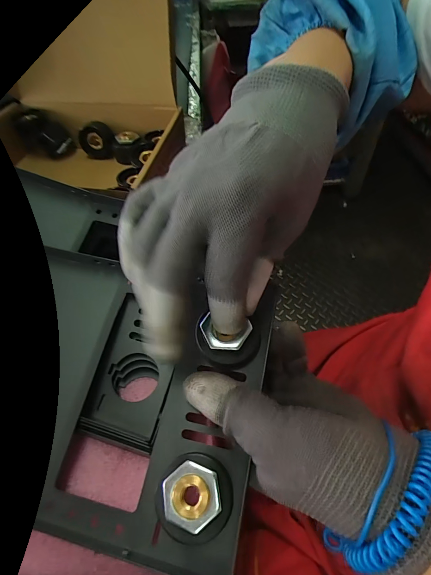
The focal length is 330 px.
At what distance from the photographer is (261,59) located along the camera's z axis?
0.875 ft

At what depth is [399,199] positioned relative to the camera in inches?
57.65

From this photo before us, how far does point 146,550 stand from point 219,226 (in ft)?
0.52

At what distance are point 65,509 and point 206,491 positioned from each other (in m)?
0.08

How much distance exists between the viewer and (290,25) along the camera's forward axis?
0.810 feet

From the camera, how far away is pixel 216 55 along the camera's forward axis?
842 millimetres

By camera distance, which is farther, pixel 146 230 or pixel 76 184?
pixel 76 184

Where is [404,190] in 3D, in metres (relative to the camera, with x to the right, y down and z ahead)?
(0.837, -0.428, 1.451)

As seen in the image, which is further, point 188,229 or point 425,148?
point 425,148

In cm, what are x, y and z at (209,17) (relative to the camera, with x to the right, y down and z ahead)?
(-1.9, -81.2, 98.9)

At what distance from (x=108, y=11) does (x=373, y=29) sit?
10.04 inches

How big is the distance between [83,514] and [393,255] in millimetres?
1428

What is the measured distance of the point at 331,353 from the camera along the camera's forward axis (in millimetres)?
404

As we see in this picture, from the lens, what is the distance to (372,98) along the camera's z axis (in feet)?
0.76

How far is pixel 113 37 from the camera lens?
343 mm

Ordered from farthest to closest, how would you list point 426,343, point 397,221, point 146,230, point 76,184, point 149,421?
point 397,221
point 76,184
point 426,343
point 149,421
point 146,230

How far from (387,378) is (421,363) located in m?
0.07

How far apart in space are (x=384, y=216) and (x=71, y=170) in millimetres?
1441

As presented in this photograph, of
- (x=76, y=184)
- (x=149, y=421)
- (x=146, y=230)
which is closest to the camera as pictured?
(x=146, y=230)

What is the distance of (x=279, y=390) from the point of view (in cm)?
20.1

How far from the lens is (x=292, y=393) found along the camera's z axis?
0.20 meters

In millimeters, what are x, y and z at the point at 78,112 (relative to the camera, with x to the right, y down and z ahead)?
(-172, -220, 414)

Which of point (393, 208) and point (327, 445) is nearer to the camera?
point (327, 445)
